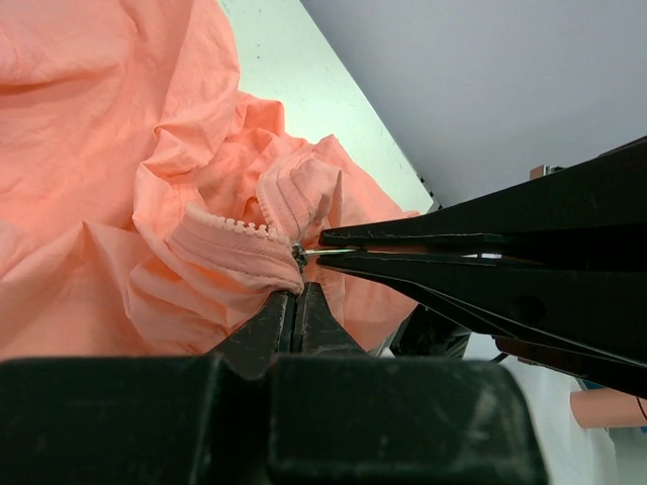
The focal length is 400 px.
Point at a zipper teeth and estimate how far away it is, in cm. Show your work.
Position in the image: (220, 222)
Opposite edges: (187, 211), (289, 240)
Size in the image = sqrt((289 - 187)^2 + (240 - 211)^2) = 106 px
Physical size ≈ 3.6 cm
Distance = focal length * physical size / size in the image = 400 * 3.6 / 106 = 13.6 cm
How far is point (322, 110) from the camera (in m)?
0.529
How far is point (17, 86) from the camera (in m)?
0.233
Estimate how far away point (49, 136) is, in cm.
24.6
